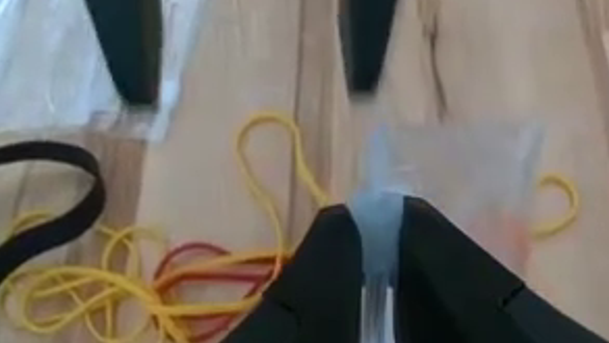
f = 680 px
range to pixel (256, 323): 2.7 in
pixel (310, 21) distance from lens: 13.9 in
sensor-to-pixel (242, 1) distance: 14.4 in
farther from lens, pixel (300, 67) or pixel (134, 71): pixel (300, 67)
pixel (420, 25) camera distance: 13.5 in
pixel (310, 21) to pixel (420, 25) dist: 2.3 in
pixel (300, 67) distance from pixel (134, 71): 9.9 in
